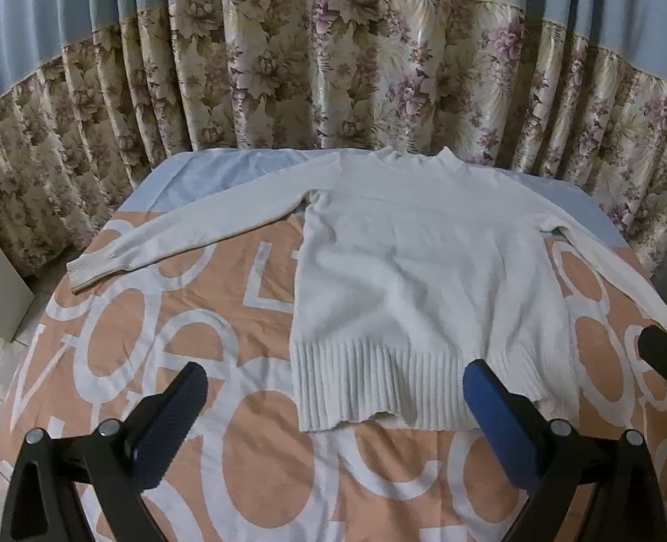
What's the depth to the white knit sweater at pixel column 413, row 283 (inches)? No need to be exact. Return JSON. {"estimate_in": 14}
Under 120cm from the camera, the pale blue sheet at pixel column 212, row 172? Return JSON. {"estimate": true}
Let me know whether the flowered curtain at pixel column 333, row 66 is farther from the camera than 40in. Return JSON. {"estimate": false}
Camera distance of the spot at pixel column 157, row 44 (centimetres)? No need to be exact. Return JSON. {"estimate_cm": 55}
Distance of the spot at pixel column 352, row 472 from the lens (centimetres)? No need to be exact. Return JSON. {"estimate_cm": 22}
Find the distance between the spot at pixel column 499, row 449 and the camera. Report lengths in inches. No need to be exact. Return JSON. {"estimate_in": 3}
